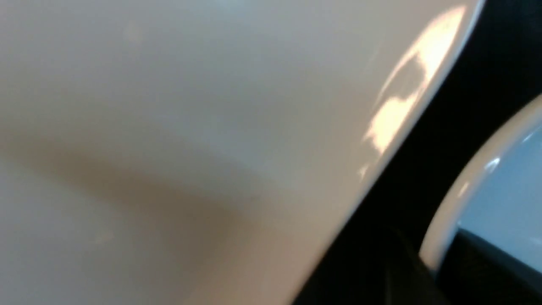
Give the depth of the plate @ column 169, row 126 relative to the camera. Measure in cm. 10.3 cm
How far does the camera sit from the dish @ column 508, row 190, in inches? 4.4 in
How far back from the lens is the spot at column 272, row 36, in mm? 104 mm
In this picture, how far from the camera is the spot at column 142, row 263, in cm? 11.2 cm
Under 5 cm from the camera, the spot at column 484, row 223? No
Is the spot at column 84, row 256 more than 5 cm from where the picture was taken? Yes
